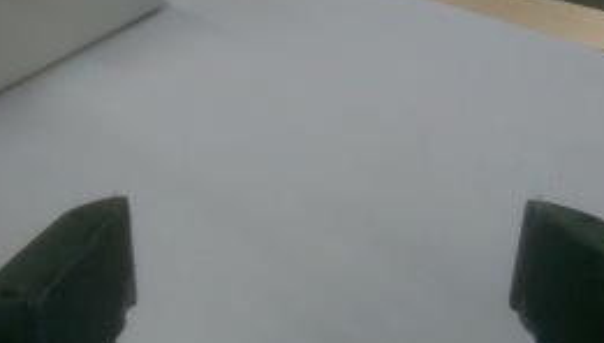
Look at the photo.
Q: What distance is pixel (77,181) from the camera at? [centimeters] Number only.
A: 29.0
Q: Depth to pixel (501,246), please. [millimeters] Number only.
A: 242
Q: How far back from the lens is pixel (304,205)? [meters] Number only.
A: 0.268
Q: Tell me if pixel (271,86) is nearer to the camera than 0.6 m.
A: Yes.
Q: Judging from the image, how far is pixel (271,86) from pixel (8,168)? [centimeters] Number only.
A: 17.5
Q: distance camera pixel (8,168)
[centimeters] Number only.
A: 30.1
